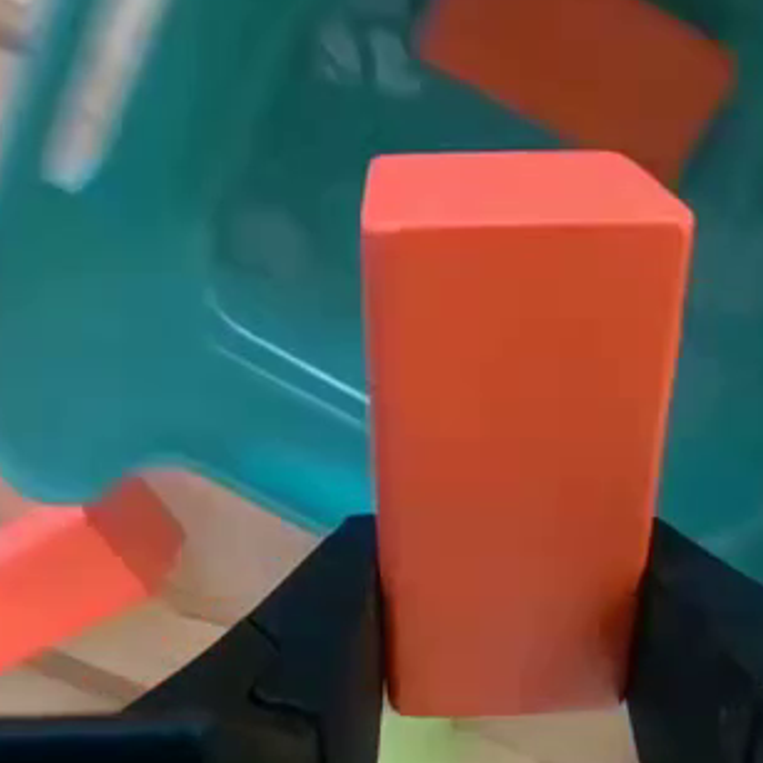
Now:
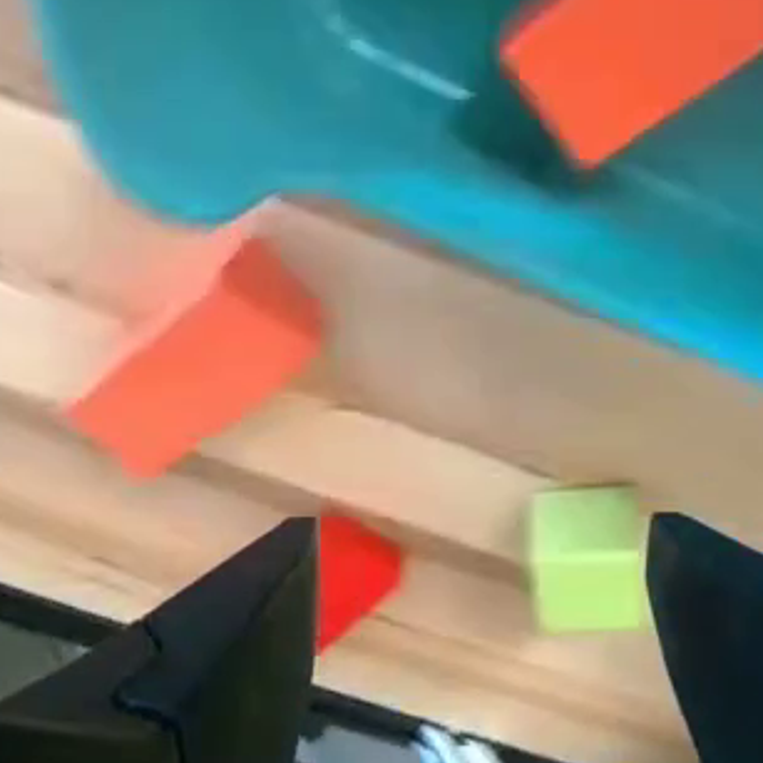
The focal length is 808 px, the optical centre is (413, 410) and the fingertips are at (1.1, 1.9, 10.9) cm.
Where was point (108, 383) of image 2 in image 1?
out of view
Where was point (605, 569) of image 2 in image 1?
out of view
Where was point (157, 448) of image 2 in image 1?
[6, 646]
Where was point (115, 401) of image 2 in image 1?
out of view
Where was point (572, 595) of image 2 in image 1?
out of view
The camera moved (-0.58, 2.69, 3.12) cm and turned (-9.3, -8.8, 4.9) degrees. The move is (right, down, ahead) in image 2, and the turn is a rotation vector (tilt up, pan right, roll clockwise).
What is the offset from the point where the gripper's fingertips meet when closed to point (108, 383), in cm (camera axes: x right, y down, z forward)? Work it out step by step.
Same point in image 1: out of view, so can't triangulate
Estimated depth ≈ 20.2 cm
Right of the camera = (x - centre x) × depth / focal length = (108 - 413) × 20.2 / 808 = -7.6 cm
Down from the camera = (y - centre y) × depth / focal length = (383 - 410) × 20.2 / 808 = -0.7 cm
From the fingertips = (right, down, depth) - fingertips = (-7.6, -0.7, 20.2) - (1.1, 1.9, 10.9) = (-8.7, -2.6, 9.3) cm
Between the fingers? no
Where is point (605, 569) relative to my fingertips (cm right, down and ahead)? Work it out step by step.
Same point in image 1: out of view, so can't triangulate
Estimated depth ≈ 21.7 cm
Right of the camera = (x - centre x) × depth / focal length = (605 - 413) × 21.7 / 808 = 5.2 cm
Down from the camera = (y - centre y) × depth / focal length = (569 - 410) × 21.7 / 808 = 4.3 cm
From the fingertips = (right, down, depth) - fingertips = (5.2, 4.3, 21.7) - (1.1, 1.9, 10.9) = (4.1, 2.4, 10.8) cm
Between the fingers? no
